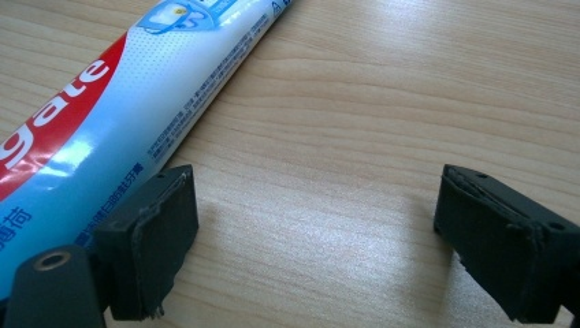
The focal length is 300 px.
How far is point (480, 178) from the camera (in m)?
0.08
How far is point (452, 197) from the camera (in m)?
0.08
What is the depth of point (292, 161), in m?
0.12
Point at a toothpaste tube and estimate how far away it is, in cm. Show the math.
Pixel: (97, 141)
Endpoints: (72, 82), (161, 164)
Span in pixels = sqrt((161 - 72)^2 + (164 - 82)^2) = 121 px
Actual span ≈ 3.7 cm
Distance from the camera = focal length * actual span / span in pixels = 300 * 3.7 / 121 = 9.2 cm
